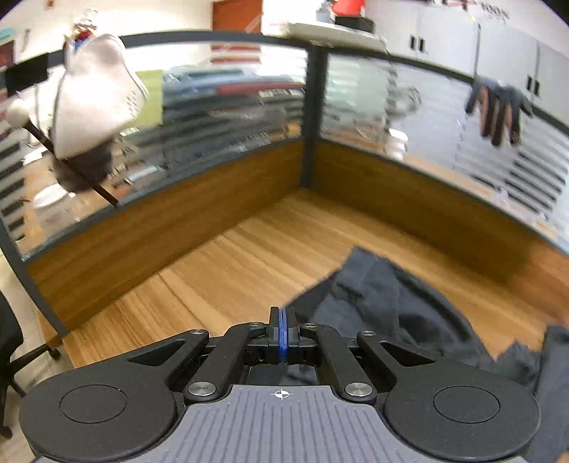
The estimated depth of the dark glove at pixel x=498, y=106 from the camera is 11 inches.
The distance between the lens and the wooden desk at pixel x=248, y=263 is 17 inches.
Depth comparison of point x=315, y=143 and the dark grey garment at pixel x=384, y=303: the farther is point x=315, y=143.
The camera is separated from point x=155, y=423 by 2 inches.
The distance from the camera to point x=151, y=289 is 14 inches.
